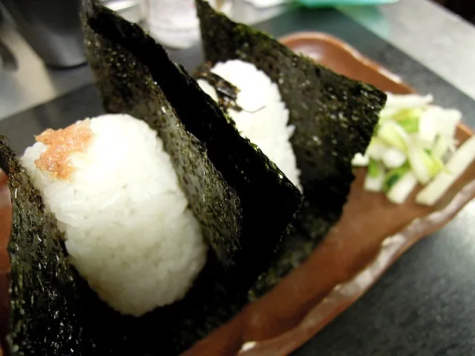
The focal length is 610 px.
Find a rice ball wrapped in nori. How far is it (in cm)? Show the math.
Position in the image: (119, 211)
Endpoints: (70, 126), (174, 301)
Size in the image = sqrt((174 - 70)**2 + (301 - 126)**2) = 204 px
Physical size ~ 7.0 cm
Distance = focal length * physical size / size in the image = 610 * 7.0 / 204 = 20.9 cm
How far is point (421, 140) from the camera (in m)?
0.26
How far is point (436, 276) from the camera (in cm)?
23.6
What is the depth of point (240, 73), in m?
0.24
